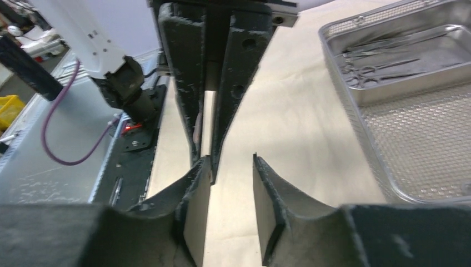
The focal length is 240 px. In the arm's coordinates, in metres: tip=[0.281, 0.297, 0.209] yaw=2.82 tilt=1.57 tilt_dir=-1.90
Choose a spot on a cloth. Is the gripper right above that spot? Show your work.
Cloth: at (291, 127)
Going straight down, the gripper lands at: (277, 245)
Error right in the picture ~ 0.046 m
Error up in the picture ~ 0.183 m
Picture right, in the arm's axes = (cos(yaw), sin(yaw)) = (cos(2.82), sin(2.82)) = (-0.949, 0.316)
Picture up, in the arm's axes = (-sin(yaw), cos(yaw)) = (-0.316, -0.949)
Move = error right * picture right + error up * picture up = 0.046 * (-0.949, 0.316) + 0.183 * (-0.316, -0.949) = (-0.101, -0.159) m
New position = tip + move = (0.281, 0.297) + (-0.101, -0.159) = (0.180, 0.138) m
Length of the move = sqrt((-0.101)**2 + (-0.159)**2) = 0.188 m
Lined up (within 0.02 m)? 0.188 >= 0.02, so no
